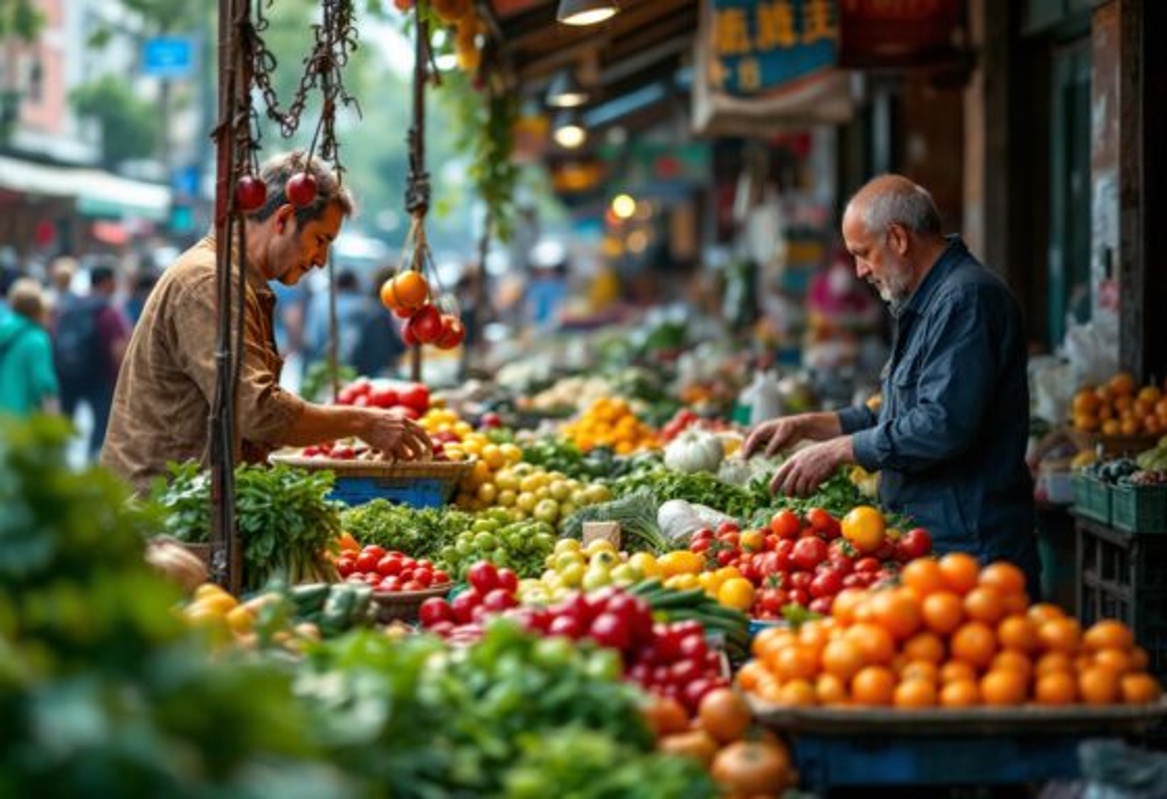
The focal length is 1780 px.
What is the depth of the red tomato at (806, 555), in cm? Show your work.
Endpoints: (790, 553), (827, 553)
Physical size: about 11.3 cm
Size in pixels = 827 - 790 = 37 px
Depth = focal length * physical size / size in pixels = 1780 * 11.3 / 37 = 543.6 cm
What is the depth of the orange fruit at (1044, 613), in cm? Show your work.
Endpoints: (1027, 616), (1062, 609)
Physical size: about 8.6 cm
Size in pixels = sqrt((1062 - 1027)^2 + (616 - 609)^2) = 36 px
Depth = focal length * physical size / size in pixels = 1780 * 8.6 / 36 = 425.2 cm
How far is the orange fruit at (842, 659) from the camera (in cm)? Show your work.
Endpoints: (826, 644), (856, 673)
Physical size: about 9.6 cm
Size in pixels = sqrt((856 - 826)^2 + (673 - 644)^2) = 42 px
Depth = focal length * physical size / size in pixels = 1780 * 9.6 / 42 = 406.9 cm
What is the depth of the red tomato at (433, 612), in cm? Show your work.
Endpoints: (418, 613), (453, 613)
Physical size: about 9.9 cm
Size in pixels = 453 - 418 = 35 px
Depth = focal length * physical size / size in pixels = 1780 * 9.9 / 35 = 503.5 cm
